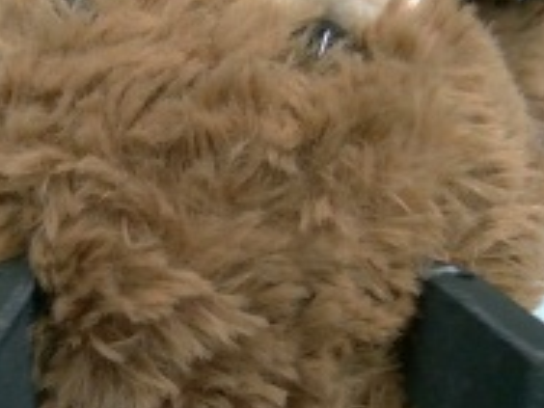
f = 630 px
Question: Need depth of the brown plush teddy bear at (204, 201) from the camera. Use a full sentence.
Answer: The distance from the camera to the brown plush teddy bear at (204, 201) is 3.6 inches.

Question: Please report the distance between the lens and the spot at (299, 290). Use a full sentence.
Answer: The spot at (299, 290) appears at a camera distance of 3.6 inches.

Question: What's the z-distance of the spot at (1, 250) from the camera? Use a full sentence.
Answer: The distance between the lens and the spot at (1, 250) is 3.5 inches.

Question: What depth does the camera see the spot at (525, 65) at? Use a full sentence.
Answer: The camera sees the spot at (525, 65) at a depth of 6.7 inches.

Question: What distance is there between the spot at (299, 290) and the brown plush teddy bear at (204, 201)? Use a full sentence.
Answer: Measured in 3D, the distance from the spot at (299, 290) to the brown plush teddy bear at (204, 201) is 0.7 inches.

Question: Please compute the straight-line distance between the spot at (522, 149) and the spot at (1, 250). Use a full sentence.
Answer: The vector from the spot at (522, 149) to the spot at (1, 250) has a length of 3.3 inches.

